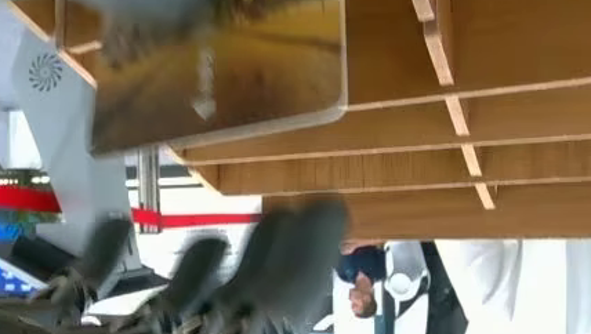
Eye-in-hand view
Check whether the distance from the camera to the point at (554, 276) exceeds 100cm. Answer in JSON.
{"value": false}

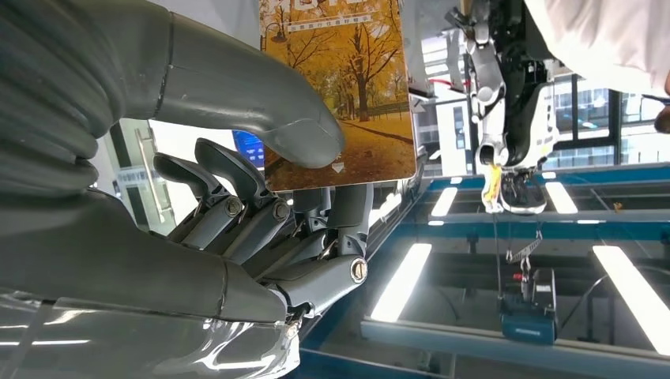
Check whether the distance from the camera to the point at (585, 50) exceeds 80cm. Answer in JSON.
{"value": false}

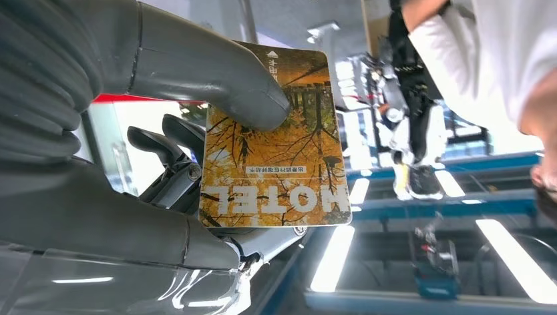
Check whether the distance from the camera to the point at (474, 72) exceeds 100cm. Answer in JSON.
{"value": false}

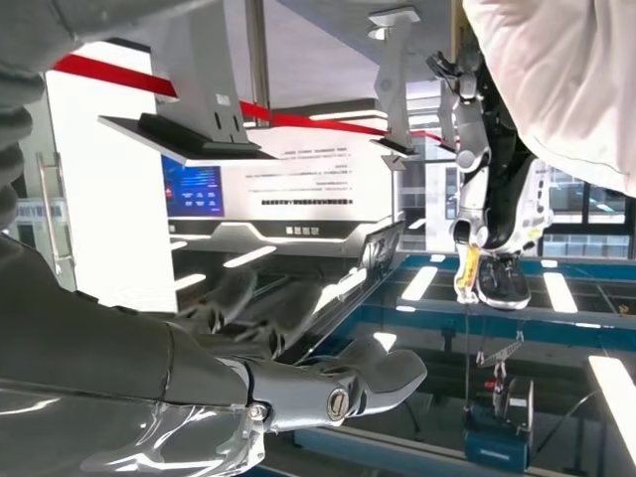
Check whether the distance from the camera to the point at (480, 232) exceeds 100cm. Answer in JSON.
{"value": true}

